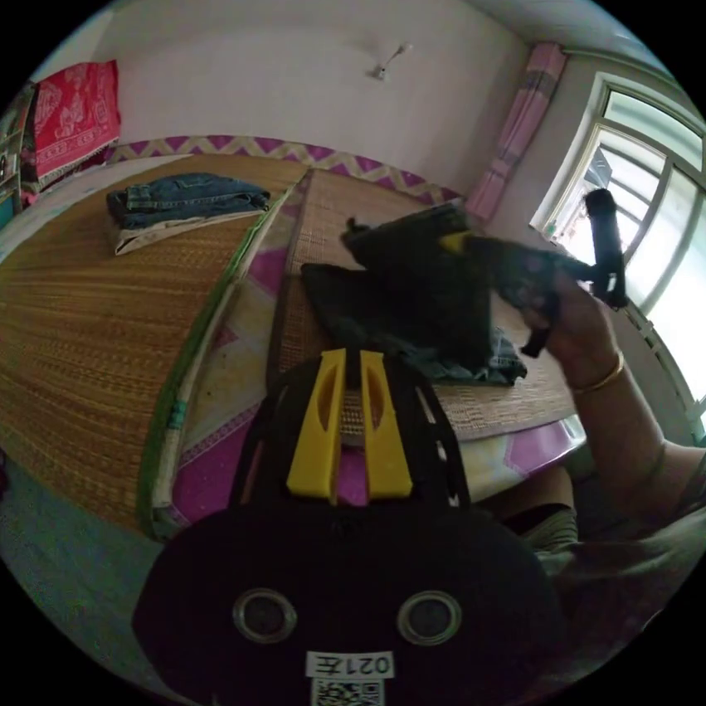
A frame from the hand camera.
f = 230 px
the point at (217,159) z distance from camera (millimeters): 1106
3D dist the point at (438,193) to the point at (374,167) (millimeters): 654
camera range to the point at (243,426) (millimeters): 239
